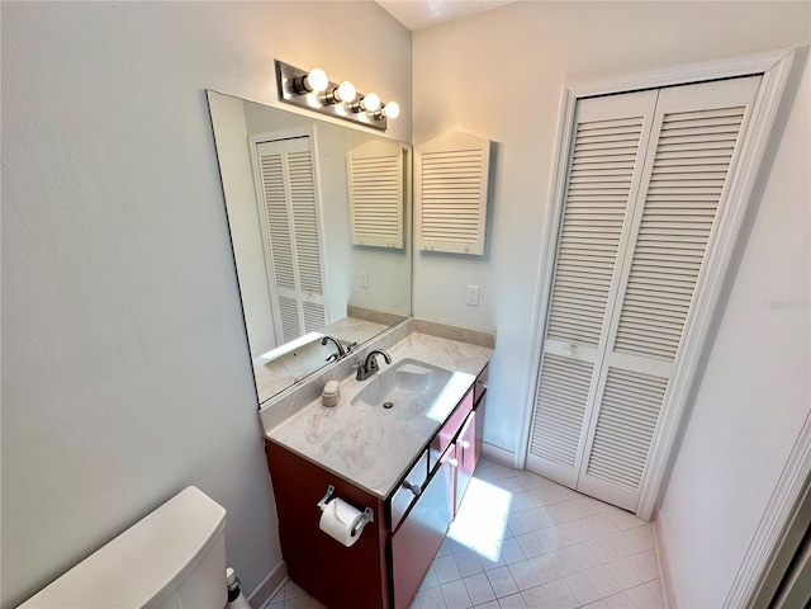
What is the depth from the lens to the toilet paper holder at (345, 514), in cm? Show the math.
Opposite edges: (317, 503), (363, 530)
Physical size parallel to the image plane ≈ 16.2 cm
Apparent size = √((363 - 317)² + (530 - 503)²) = 53 px
Focal length ≈ 330 px
Depth = focal length · physical size / apparent size = 330 · 16.2 / 53 = 100.9 cm
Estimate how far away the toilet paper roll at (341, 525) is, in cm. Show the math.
Opposite edges: (322, 509), (361, 534)
Physical size parallel to the image plane ≈ 13.6 cm
Apparent size = √((361 - 322)² + (534 - 509)²) = 46 px
Depth = focal length · physical size / apparent size = 330 · 13.6 / 46 = 97.6 cm
